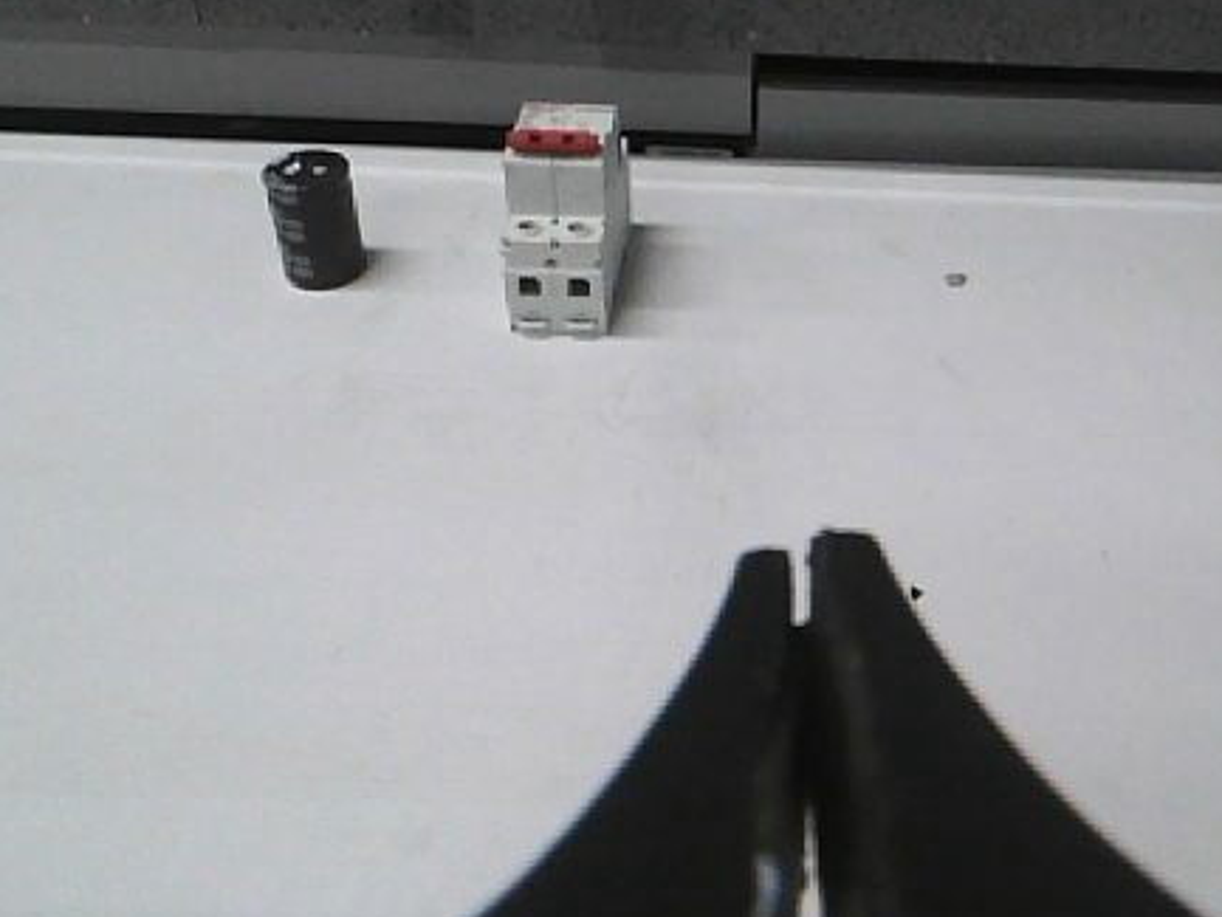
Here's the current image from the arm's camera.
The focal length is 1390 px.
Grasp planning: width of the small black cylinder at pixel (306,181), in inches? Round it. Approximately 1 in
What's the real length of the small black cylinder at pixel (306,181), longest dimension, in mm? Approximately 52 mm
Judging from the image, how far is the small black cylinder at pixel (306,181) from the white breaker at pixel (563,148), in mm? Approximately 99 mm
